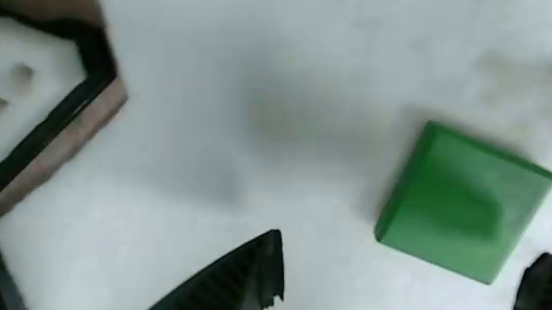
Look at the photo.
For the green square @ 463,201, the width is 3.6 centimetres.
